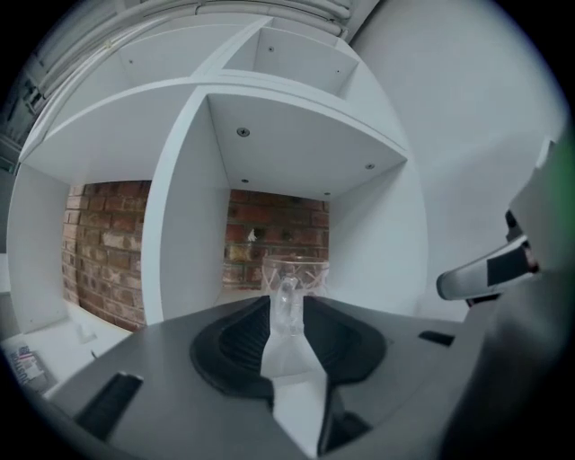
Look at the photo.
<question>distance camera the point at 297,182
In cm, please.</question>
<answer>Depth: 26.3 cm.</answer>
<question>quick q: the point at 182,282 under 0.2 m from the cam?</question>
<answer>Yes.</answer>
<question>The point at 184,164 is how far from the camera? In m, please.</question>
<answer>About 0.083 m from the camera.</answer>
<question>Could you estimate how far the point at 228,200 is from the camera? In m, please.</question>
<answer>Roughly 0.289 m.</answer>
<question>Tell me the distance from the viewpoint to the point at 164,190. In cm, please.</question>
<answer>Around 6.8 cm.</answer>
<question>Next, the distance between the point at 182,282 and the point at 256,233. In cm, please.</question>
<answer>It comes to 29.5 cm.</answer>
